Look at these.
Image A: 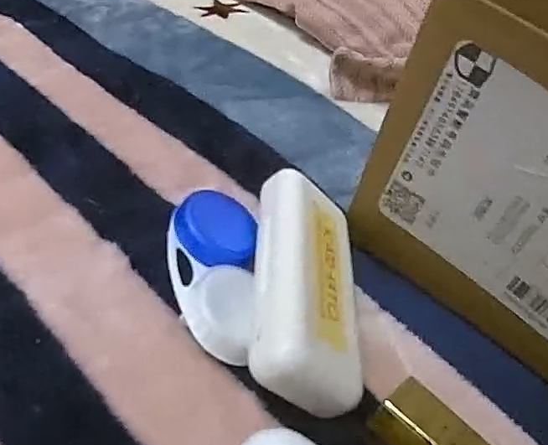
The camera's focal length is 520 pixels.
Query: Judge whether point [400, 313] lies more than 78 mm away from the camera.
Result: yes
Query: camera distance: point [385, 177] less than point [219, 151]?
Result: yes
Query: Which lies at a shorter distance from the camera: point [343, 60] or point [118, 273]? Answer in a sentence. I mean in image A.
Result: Of point [343, 60] and point [118, 273], the shallower in depth is point [118, 273].
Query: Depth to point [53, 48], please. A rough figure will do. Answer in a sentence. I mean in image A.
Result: From the lens, point [53, 48] is about 278 mm away.
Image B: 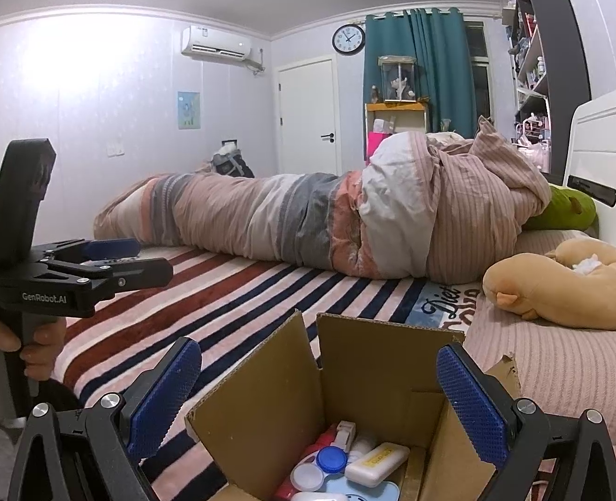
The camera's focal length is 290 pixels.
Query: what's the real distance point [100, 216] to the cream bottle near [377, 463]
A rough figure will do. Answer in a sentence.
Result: distance from point [100, 216] to the cream bottle near [377, 463] is roughly 1223 mm
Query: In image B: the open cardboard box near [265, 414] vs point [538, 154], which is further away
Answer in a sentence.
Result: Checking the open cardboard box near [265, 414] against point [538, 154], the farther from the camera turns out to be point [538, 154].
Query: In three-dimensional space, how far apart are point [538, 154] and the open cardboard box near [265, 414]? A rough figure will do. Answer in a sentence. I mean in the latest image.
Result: As the crow flies, point [538, 154] to the open cardboard box near [265, 414] is 1589 mm.
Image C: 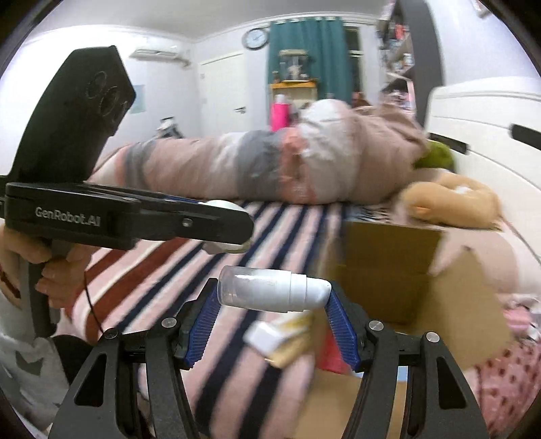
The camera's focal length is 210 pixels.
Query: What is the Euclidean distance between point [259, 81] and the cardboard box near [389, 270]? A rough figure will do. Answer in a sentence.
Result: The straight-line distance between point [259, 81] and the cardboard box near [389, 270] is 3296 mm.
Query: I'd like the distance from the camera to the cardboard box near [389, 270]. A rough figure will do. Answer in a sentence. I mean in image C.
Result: In camera coordinates, the cardboard box near [389, 270] has a depth of 239 mm.
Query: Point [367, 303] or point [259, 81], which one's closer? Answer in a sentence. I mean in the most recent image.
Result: Looking at point [259, 81] and point [367, 303], the camera sits closer to point [367, 303].
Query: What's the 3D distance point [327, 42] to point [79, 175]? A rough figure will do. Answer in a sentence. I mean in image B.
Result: Point [327, 42] and point [79, 175] sit about 2998 mm from each other.
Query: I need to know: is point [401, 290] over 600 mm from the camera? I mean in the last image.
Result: no
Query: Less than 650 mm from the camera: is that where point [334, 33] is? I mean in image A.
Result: yes
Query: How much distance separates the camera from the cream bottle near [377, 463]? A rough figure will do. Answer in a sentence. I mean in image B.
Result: From where the picture was taken, the cream bottle near [377, 463] is about 209 mm away.
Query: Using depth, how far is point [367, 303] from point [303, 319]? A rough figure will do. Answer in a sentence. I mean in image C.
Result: The segment joining point [367, 303] and point [303, 319] has a length of 102 mm.
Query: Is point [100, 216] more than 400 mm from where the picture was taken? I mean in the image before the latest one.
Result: yes
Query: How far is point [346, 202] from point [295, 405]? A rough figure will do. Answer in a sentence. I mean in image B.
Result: distance from point [346, 202] to point [295, 405] is roughly 521 mm
